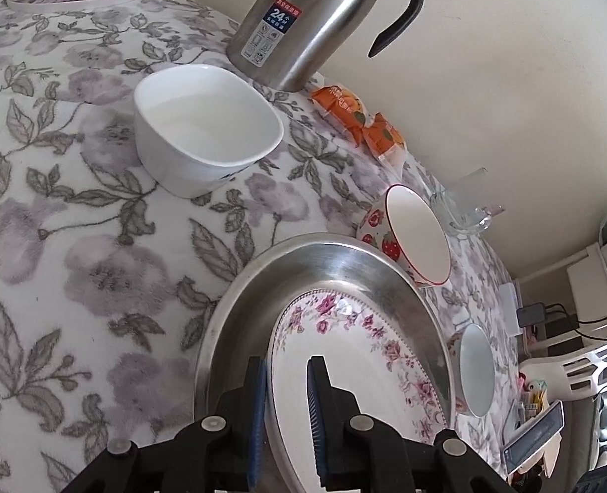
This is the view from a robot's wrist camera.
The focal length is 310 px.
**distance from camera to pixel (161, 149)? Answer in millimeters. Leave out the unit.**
177

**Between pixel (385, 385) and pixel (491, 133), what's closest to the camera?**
pixel (385, 385)

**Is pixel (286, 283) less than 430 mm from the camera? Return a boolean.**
True

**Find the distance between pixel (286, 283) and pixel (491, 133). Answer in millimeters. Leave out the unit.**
541

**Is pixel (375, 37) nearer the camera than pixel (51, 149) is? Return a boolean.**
False

